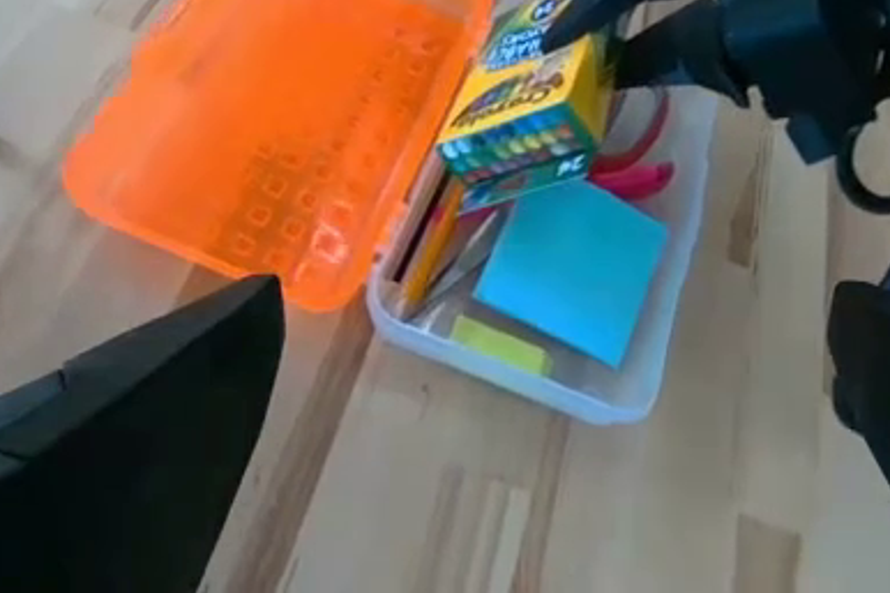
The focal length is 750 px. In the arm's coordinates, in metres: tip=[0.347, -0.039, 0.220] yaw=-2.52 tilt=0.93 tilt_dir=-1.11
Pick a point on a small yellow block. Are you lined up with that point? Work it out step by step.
Small yellow block: at (501, 344)
Spot straight below the gripper: (410, 538)
Offset right in the picture ≈ 0.035 m
Offset up in the picture ≈ 0.082 m
Picture right, in the arm's axes = (cos(yaw), sin(yaw)) = (cos(-2.52), sin(-2.52)) = (-0.813, -0.582)
Picture up, in the arm's axes = (-sin(yaw), cos(yaw)) = (0.582, -0.813)
Move = offset right · picture right + offset up · picture up = 0.035 · (-0.813, -0.582) + 0.082 · (0.582, -0.813) = (0.019, -0.087) m
Goal = tip + move = (0.347, -0.039) + (0.019, -0.087) = (0.366, -0.126) m
Distance to move = √(0.019² + (-0.087)²) = 0.089 m
Lined up (within 0.02 m)? 0.089 ≥ 0.02, so no
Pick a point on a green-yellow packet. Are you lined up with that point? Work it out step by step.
Green-yellow packet: at (524, 107)
Spot straight below the gripper: (410, 538)
Offset right in the picture ≈ 0.027 m
Offset up in the picture ≈ 0.149 m
Picture right, in the arm's axes = (cos(yaw), sin(yaw)) = (cos(-2.52), sin(-2.52)) = (-0.813, -0.582)
Picture up, in the arm's axes = (-sin(yaw), cos(yaw)) = (0.582, -0.813)
Move = offset right · picture right + offset up · picture up = 0.027 · (-0.813, -0.582) + 0.149 · (0.582, -0.813) = (0.065, -0.137) m
Goal = tip + move = (0.347, -0.039) + (0.065, -0.137) = (0.412, -0.176) m
Distance to move = √(0.065² + (-0.137)²) = 0.152 m
Lined up (within 0.02 m)? 0.152 ≥ 0.02, so no
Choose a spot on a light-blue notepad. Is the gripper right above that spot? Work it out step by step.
Light-blue notepad: at (568, 273)
Spot straight below the gripper: (410, 538)
Offset right in the picture ≈ 0.064 m
Offset up in the picture ≈ 0.113 m
Picture right, in the arm's axes = (cos(yaw), sin(yaw)) = (cos(-2.52), sin(-2.52)) = (-0.813, -0.582)
Picture up, in the arm's axes = (-sin(yaw), cos(yaw)) = (0.582, -0.813)
Move = offset right · picture right + offset up · picture up = 0.064 · (-0.813, -0.582) + 0.113 · (0.582, -0.813) = (0.014, -0.129) m
Goal = tip + move = (0.347, -0.039) + (0.014, -0.129) = (0.361, -0.168) m
Distance to move = √(0.014² + (-0.129)²) = 0.130 m
Lined up (within 0.02 m)? 0.130 ≥ 0.02, so no
